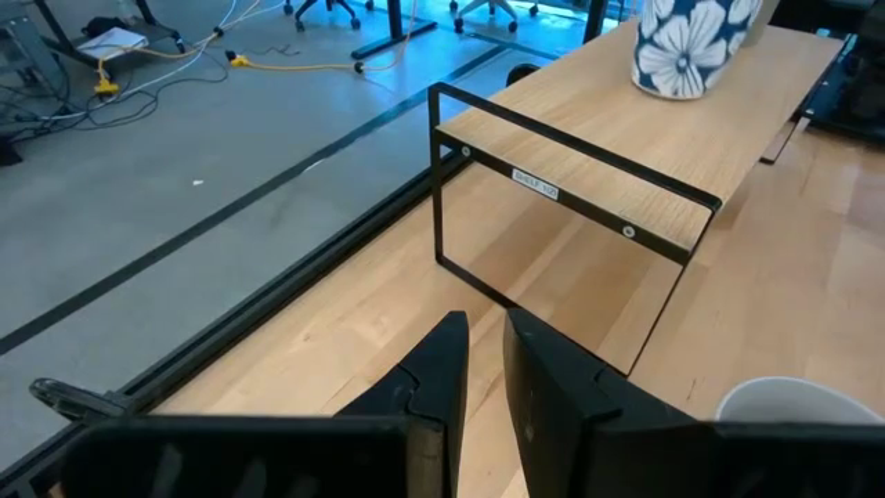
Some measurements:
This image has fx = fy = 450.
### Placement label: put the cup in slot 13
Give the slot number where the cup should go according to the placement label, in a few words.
Slot 13

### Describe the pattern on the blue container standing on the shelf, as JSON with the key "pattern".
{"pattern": "white flowers"}

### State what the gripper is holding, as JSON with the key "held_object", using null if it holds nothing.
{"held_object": null}

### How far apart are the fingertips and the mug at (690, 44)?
approx. 345mm

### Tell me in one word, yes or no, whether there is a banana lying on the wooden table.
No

